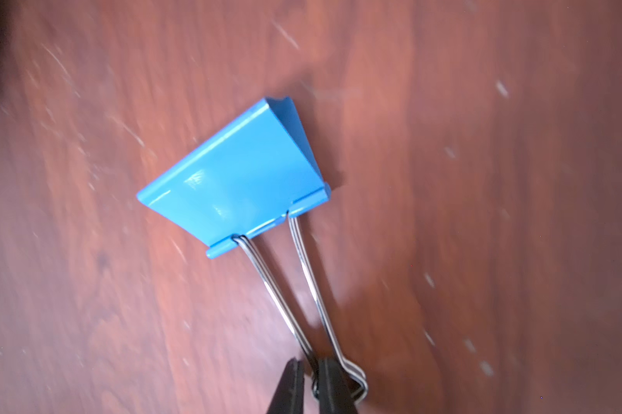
Question: Before grasping the blue binder clip seen at 235,180, what lateral and vertical alignment move is needed (millimeters)? No need to be exact. Leave out the unit. Count right and up as positive.
Answer: (-24, +65)

